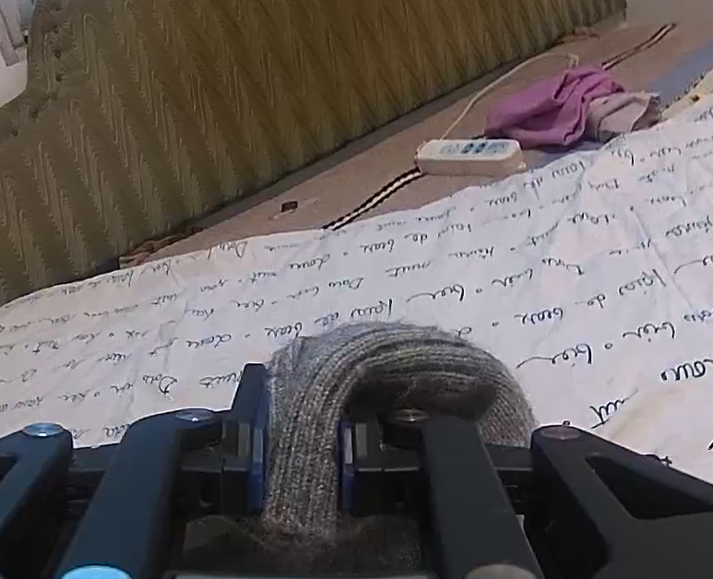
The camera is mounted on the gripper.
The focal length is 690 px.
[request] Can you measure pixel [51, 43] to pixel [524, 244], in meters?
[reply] About 0.831 meters.
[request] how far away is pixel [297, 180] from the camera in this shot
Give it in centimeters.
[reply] About 129.1 centimeters.
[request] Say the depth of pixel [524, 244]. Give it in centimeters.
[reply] About 59.6 centimeters.
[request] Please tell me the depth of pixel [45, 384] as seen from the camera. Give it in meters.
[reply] About 0.631 meters.
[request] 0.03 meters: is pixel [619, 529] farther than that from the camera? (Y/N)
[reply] Y.
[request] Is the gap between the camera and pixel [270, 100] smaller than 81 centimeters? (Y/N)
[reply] N.
